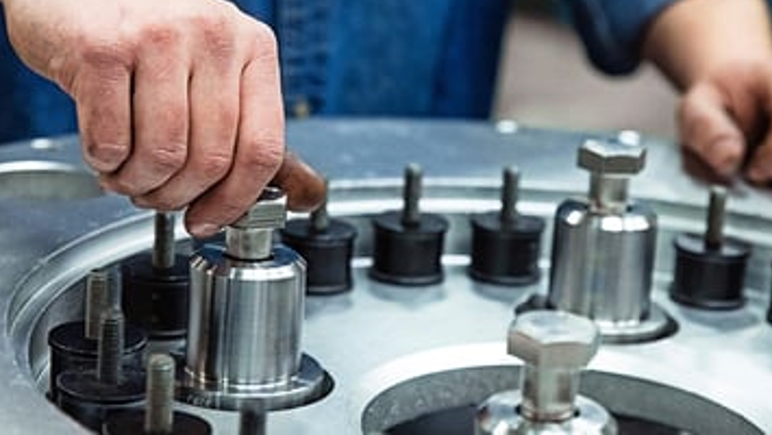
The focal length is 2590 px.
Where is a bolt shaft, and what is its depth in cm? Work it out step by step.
Position in the image: (111, 346)
Edge pixels: (107, 383), (114, 309)
Span in pixels = sqrt((114 - 107)^2 + (383 - 309)^2) = 74 px
Real span: about 3.8 cm
Depth = focal length * real span / span in pixels = 2590 * 3.8 / 74 = 133.0 cm
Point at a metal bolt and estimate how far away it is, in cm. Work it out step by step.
Position in the image: (551, 359)
Edge pixels: (546, 420), (555, 312)
Span in pixels = sqrt((555 - 546)^2 + (420 - 312)^2) = 108 px
Real span: about 5.3 cm
Depth = focal length * real span / span in pixels = 2590 * 5.3 / 108 = 127.1 cm
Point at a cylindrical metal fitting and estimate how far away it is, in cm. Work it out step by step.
Position in the image: (246, 303)
Edge pixels: (233, 390), (268, 188)
Span in pixels = sqrt((268 - 233)^2 + (390 - 188)^2) = 205 px
Real span: about 10.9 cm
Depth = focal length * real span / span in pixels = 2590 * 10.9 / 205 = 137.7 cm
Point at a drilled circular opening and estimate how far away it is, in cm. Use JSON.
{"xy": [601, 386], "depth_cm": 149.9}
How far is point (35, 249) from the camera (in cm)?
148.1
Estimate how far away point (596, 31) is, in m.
2.116
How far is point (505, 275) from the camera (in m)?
1.611
